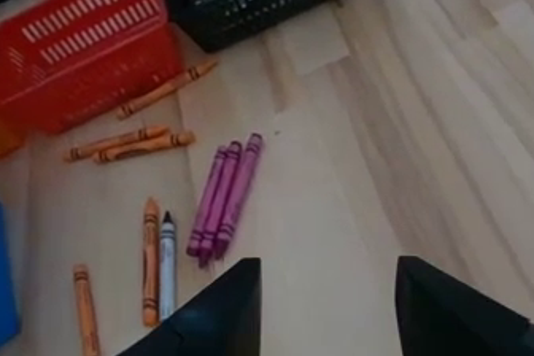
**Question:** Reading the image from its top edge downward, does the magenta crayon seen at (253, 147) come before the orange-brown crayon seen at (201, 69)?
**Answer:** no

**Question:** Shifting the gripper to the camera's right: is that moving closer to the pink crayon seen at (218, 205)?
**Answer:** no

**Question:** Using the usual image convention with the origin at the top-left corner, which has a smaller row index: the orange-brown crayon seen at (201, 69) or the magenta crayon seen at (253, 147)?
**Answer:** the orange-brown crayon

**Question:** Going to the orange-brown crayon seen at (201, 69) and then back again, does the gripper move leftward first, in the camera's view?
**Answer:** yes

